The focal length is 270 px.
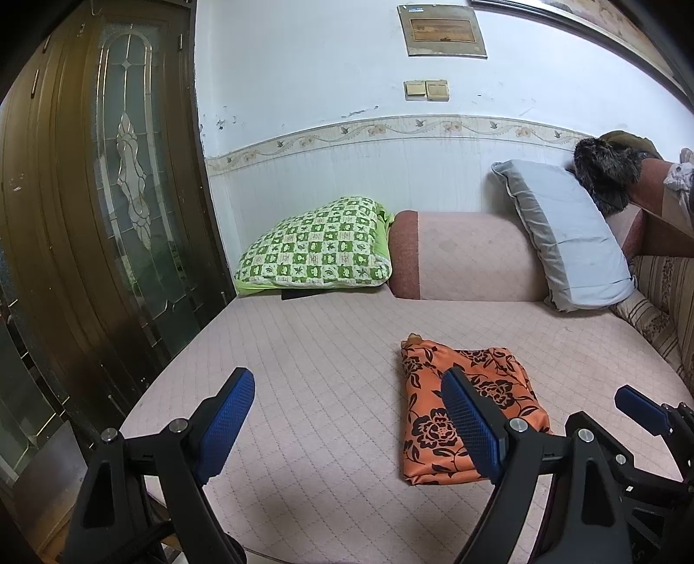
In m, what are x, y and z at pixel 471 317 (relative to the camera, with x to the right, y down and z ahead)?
(0.332, 0.053, 0.653)

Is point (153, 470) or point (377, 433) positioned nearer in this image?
point (153, 470)

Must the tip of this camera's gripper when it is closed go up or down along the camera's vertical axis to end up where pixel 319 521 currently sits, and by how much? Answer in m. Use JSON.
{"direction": "down", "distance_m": 0.255}

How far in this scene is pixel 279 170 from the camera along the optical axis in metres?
1.04

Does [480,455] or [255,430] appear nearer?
[480,455]

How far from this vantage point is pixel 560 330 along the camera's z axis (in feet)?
1.73

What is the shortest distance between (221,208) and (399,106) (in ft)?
3.00

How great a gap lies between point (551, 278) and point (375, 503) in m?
0.70

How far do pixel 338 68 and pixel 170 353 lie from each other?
4.440 ft

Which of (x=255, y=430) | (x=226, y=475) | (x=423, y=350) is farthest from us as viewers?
(x=423, y=350)

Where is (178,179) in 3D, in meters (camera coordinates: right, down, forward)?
(-0.715, -0.500, 0.891)

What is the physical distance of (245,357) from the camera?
1.949 ft

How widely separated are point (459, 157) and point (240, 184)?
3.165 ft

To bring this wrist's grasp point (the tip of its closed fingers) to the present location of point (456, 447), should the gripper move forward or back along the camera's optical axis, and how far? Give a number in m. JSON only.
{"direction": "forward", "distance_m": 0.157}

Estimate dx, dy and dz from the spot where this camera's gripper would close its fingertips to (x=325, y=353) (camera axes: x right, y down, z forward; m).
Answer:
(-0.046, 0.091, 0.454)

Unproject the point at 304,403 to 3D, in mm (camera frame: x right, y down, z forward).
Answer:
(-76, 193, 456)

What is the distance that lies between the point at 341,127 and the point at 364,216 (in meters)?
0.42

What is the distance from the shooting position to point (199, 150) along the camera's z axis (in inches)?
37.22

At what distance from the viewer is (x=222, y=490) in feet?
0.95

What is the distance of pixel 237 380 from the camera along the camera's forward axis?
10.2 centimetres

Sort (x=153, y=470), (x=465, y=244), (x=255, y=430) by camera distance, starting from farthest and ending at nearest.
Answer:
(x=465, y=244), (x=255, y=430), (x=153, y=470)

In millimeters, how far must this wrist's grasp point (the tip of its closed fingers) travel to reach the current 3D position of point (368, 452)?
298

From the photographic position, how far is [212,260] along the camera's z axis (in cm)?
114.8

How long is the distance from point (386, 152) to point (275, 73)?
0.63 meters

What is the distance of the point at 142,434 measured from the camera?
1.223 feet

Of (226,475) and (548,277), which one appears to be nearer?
(226,475)

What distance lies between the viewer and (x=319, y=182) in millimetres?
1028
